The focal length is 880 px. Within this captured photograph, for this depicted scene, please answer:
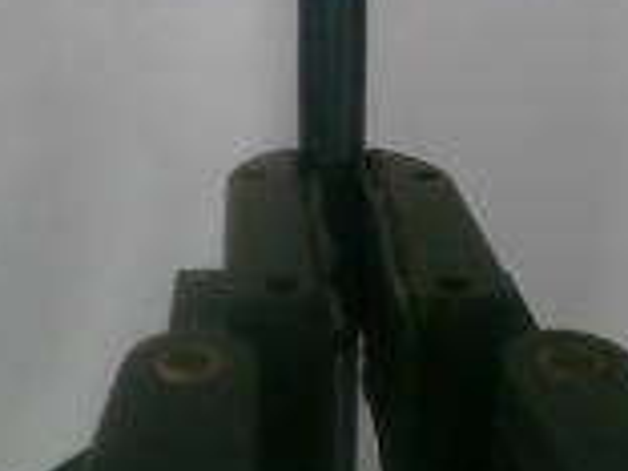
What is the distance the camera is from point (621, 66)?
16.5 centimetres

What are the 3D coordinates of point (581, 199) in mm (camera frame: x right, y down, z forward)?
(48, -7, 161)

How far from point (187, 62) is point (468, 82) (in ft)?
0.167

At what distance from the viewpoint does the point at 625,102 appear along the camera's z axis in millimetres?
165

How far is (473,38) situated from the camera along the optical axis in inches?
6.27

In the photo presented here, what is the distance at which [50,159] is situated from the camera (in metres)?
0.141

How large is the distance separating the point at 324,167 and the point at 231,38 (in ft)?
0.218

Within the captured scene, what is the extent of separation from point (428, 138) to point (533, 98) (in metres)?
0.022

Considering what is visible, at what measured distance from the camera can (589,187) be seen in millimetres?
162

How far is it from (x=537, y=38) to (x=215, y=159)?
6.4 cm

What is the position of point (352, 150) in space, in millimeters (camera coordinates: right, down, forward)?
(4, -9, 91)

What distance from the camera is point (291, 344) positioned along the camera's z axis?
0.073m

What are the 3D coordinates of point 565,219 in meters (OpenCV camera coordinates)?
(0.045, -0.003, 0.160)

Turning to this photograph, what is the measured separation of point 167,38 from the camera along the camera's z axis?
0.483 feet

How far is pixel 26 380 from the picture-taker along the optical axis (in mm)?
138

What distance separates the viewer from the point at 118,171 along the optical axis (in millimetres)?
144

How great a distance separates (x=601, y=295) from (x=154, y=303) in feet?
0.258
